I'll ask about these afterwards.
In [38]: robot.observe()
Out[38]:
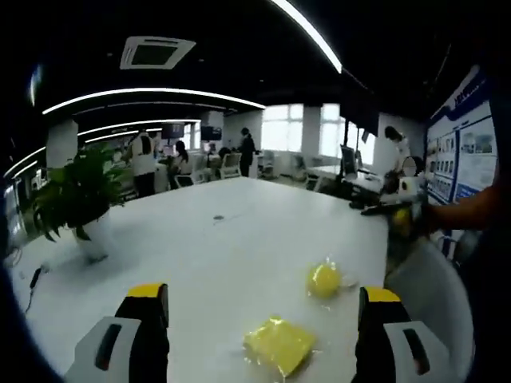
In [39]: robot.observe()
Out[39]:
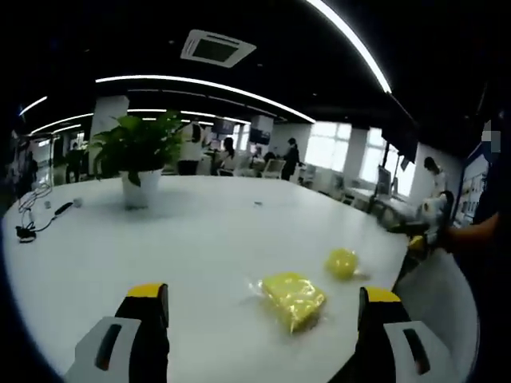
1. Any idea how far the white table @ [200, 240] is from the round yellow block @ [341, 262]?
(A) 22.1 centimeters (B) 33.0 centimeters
(B) 33.0 centimeters
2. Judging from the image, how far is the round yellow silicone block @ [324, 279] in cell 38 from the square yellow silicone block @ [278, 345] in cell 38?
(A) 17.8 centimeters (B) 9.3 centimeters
(A) 17.8 centimeters
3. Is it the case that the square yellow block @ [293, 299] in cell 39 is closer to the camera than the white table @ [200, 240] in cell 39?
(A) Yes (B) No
(A) Yes
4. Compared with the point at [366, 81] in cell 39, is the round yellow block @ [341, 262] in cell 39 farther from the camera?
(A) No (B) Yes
(A) No
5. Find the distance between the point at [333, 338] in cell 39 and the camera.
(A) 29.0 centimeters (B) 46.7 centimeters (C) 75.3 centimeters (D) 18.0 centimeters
(D) 18.0 centimeters
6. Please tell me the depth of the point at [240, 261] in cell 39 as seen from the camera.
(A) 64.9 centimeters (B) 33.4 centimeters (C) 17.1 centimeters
(B) 33.4 centimeters
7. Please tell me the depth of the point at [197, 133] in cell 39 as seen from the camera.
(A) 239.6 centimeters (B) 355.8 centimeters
(A) 239.6 centimeters
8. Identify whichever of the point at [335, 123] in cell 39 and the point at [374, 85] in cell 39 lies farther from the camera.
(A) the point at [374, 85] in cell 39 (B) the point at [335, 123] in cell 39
(B) the point at [335, 123] in cell 39
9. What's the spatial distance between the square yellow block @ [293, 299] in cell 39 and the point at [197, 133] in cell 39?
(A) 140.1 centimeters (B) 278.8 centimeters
(B) 278.8 centimeters
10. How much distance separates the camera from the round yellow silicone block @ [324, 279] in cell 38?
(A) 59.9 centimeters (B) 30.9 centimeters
(B) 30.9 centimeters
